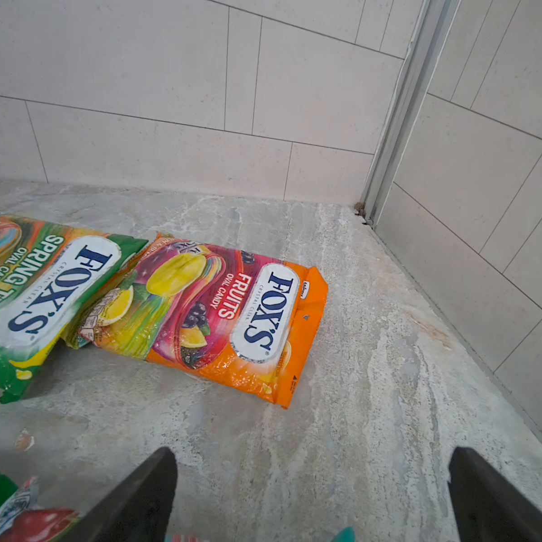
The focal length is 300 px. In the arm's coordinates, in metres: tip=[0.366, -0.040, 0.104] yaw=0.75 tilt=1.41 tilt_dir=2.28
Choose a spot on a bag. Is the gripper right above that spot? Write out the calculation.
Bag: at (213, 311)
Where the gripper would land: below the image
Offset right in the image ≈ -0.058 m
Offset up in the image ≈ 0.127 m
Image right, in the arm's axes = (cos(yaw), sin(yaw)) = (cos(0.75), sin(0.75)) = (0.732, 0.682)
Image up, in the arm's axes = (-sin(yaw), cos(yaw)) = (-0.682, 0.732)
Move = offset right × image right + offset up × image up = -0.058 × (0.732, 0.682) + 0.127 × (-0.682, 0.732) = (-0.129, 0.053) m
Goal = tip + move = (0.366, -0.040) + (-0.129, 0.053) = (0.237, 0.013) m
Length of the move = √((-0.129)² + 0.053²) = 0.139 m
Lined up (within 0.02 m)? 0.139 ≥ 0.02, so no
